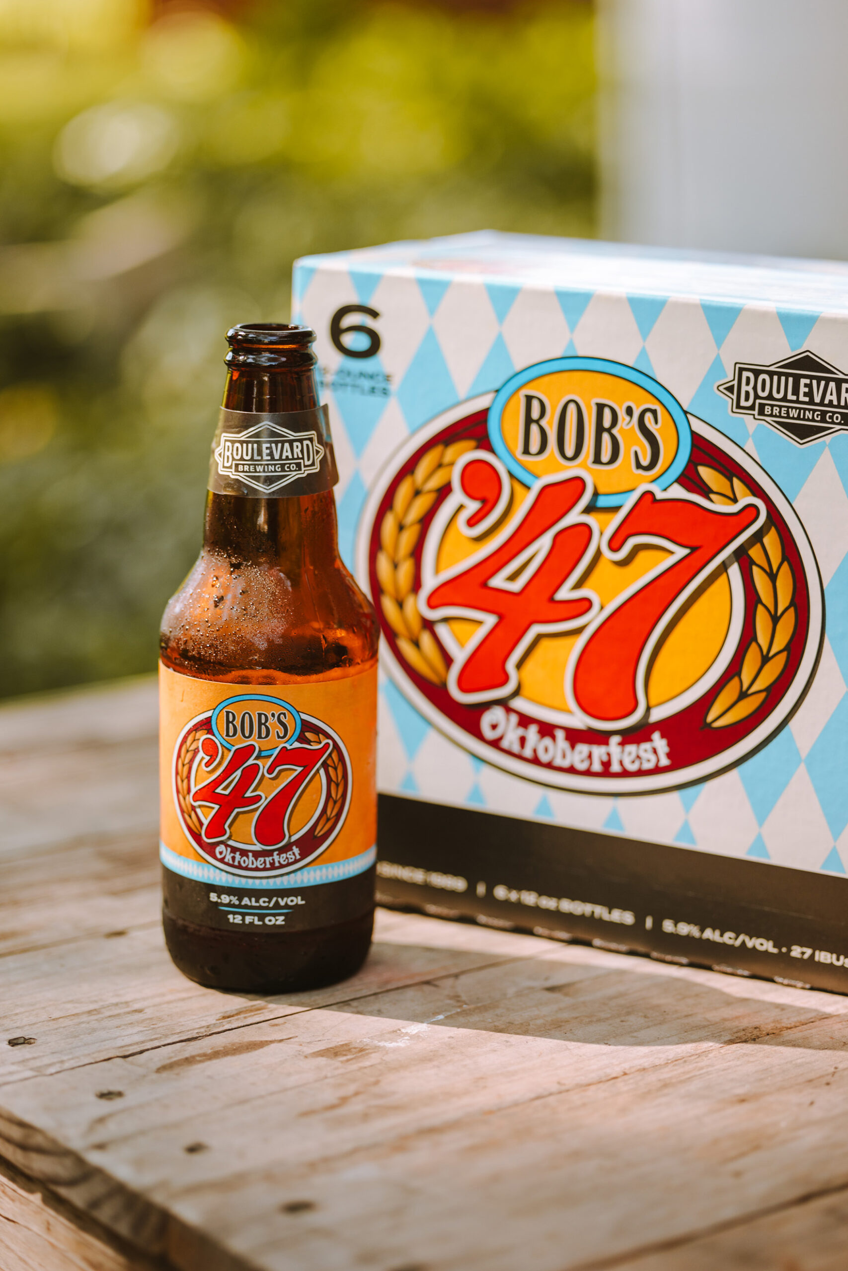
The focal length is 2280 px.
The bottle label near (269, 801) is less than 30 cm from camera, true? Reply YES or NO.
NO
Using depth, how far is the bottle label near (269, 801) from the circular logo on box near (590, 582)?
about 12.6 cm
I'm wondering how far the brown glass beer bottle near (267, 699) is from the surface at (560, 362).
about 14.2 cm
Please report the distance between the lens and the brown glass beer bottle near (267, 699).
about 65.9 cm
